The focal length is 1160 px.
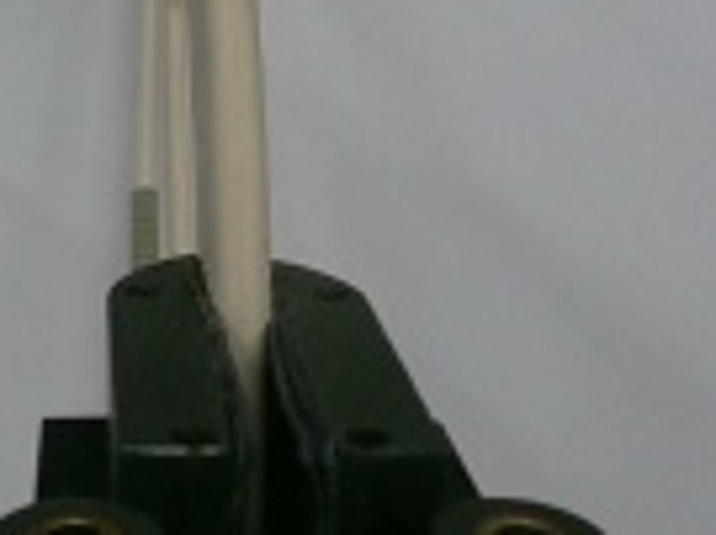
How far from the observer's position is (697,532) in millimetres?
236

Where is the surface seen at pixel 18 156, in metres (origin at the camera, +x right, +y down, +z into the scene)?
(-0.078, -0.026, 0.256)

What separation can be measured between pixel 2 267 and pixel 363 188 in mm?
85

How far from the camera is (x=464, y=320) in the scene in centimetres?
25.5

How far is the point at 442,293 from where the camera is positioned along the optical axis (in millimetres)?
258

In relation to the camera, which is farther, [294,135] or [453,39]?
[453,39]

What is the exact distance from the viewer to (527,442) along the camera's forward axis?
9.45 inches

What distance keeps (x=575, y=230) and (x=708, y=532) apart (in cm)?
7.4

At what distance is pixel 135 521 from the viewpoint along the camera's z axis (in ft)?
0.24

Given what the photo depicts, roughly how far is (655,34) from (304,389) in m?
0.26

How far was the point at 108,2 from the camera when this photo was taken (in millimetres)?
294

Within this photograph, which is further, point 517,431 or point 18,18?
point 18,18

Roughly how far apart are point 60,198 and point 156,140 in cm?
2.7

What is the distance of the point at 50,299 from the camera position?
0.24 metres

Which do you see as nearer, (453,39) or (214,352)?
(214,352)

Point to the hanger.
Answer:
(225, 103)

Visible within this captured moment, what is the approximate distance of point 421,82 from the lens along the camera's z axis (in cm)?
29.8

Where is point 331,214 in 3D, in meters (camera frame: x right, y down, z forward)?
(-0.007, -0.012, 0.265)
